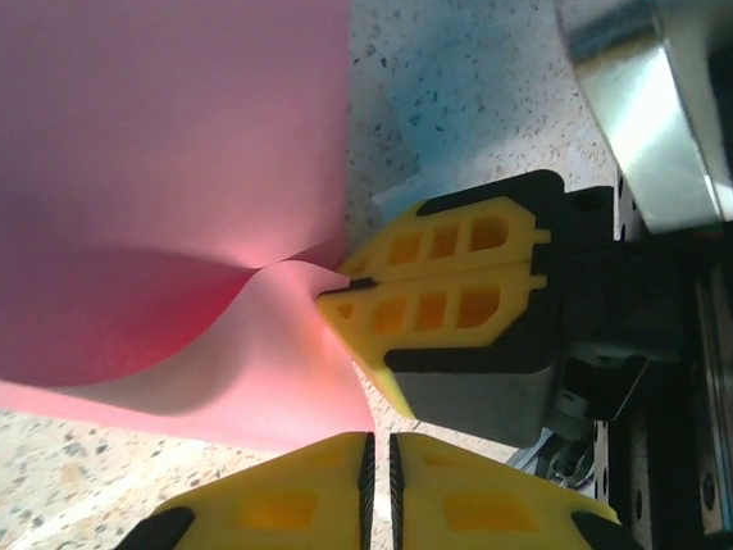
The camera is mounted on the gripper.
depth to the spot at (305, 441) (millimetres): 161
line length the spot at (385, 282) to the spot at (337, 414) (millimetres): 59
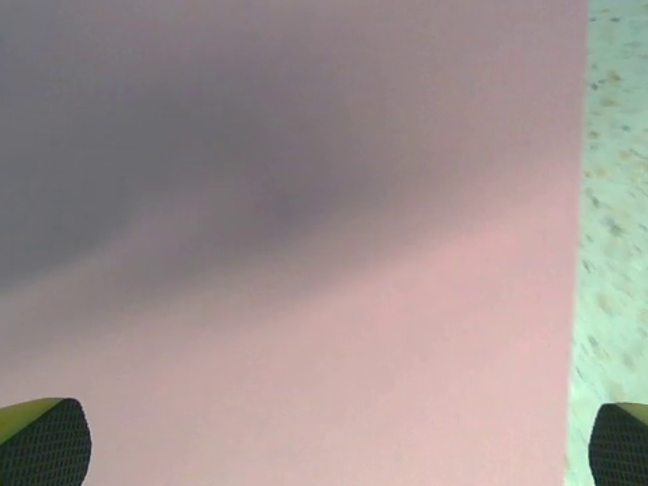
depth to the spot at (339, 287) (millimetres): 149
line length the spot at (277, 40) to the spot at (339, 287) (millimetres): 69
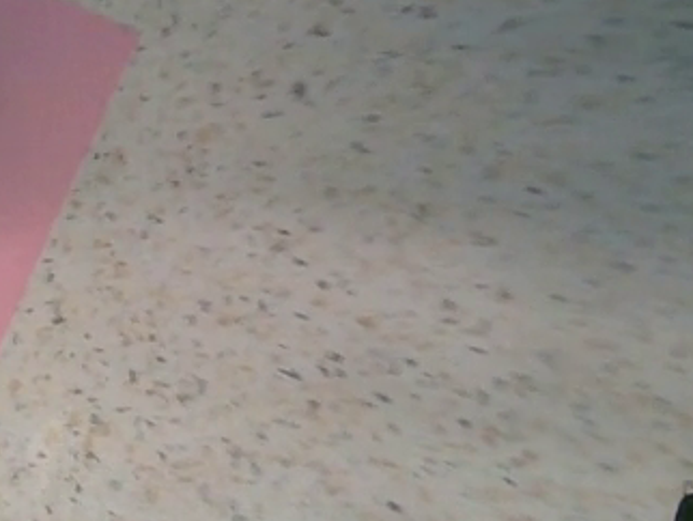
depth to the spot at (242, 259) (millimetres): 207
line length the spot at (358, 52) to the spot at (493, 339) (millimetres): 74
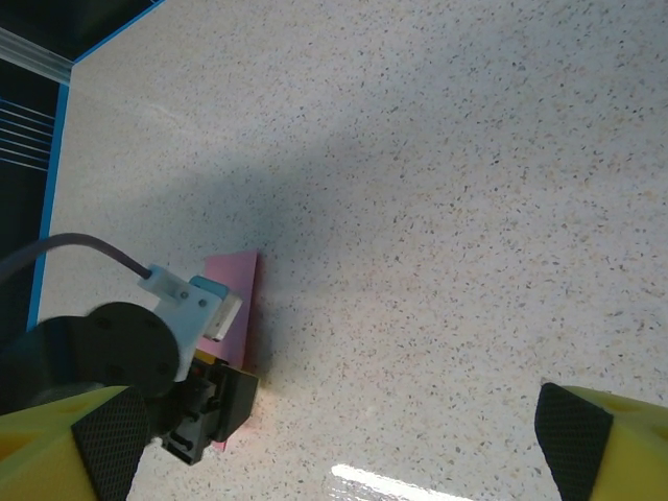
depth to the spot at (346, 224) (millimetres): 361
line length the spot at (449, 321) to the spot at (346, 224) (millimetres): 123
